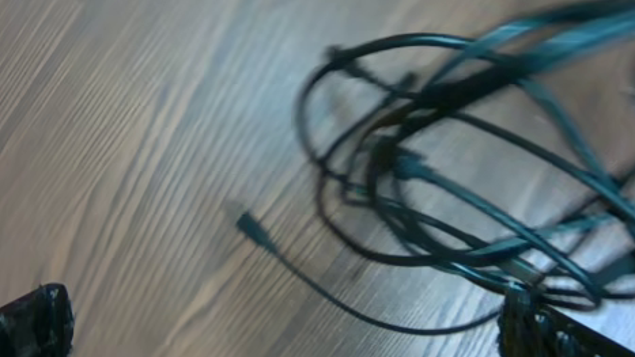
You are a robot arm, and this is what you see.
How far is the surface at x=74, y=175 from me, looking through this camera?
Answer:
In camera coordinates, the surface at x=74, y=175 has a depth of 35.3cm.
the depth at the surface at x=125, y=291?
Answer:
The distance from the camera to the surface at x=125, y=291 comes out to 35.8cm.
Depth of the surface at x=533, y=346 from the viewer?
Answer:
From where the picture was taken, the surface at x=533, y=346 is about 8.7cm away.
Less than 17cm between the lens and the surface at x=33, y=270? Return a boolean.
Answer:
false
Quick one: depth of the surface at x=7, y=72?
Answer:
The camera is separated from the surface at x=7, y=72 by 34.9cm.
Guess how far the surface at x=612, y=87 is from the lens.
Answer:
Relative to the camera, the surface at x=612, y=87 sits at a depth of 35.6cm.
